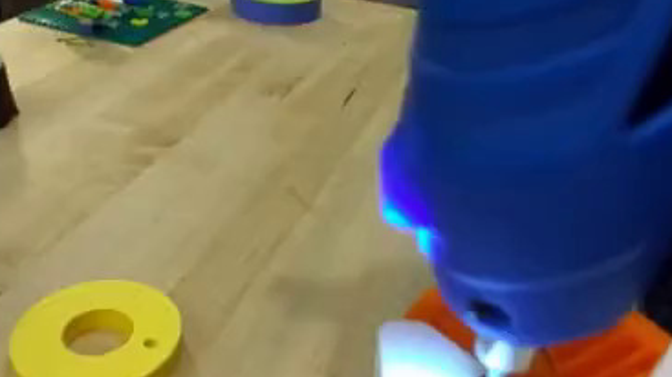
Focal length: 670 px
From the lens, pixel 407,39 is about 86 cm away.
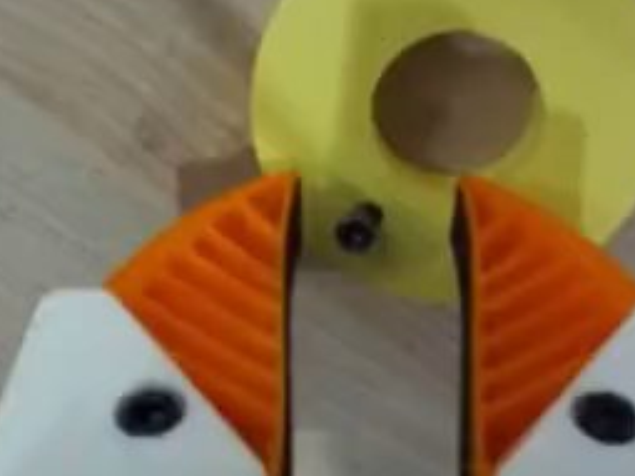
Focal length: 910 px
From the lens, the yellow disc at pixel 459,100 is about 21 cm away.
